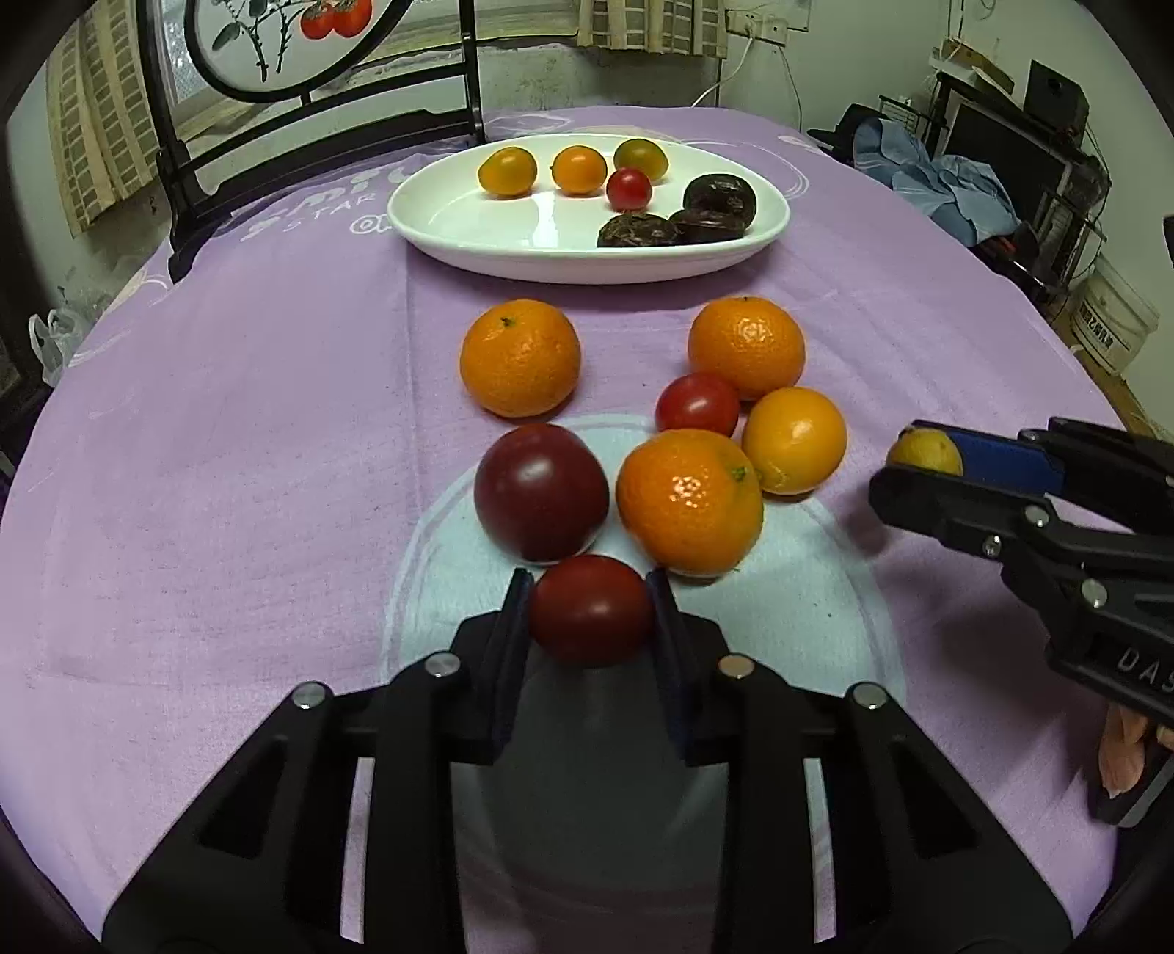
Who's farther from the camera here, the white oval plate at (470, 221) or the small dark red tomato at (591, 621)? white oval plate
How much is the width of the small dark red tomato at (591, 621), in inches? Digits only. 1.1
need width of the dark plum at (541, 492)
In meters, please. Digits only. 0.036
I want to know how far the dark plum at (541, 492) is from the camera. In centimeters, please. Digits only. 11.0
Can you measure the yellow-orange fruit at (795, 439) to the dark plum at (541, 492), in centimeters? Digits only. 7.6
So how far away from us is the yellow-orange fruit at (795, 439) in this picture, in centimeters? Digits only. 12.5
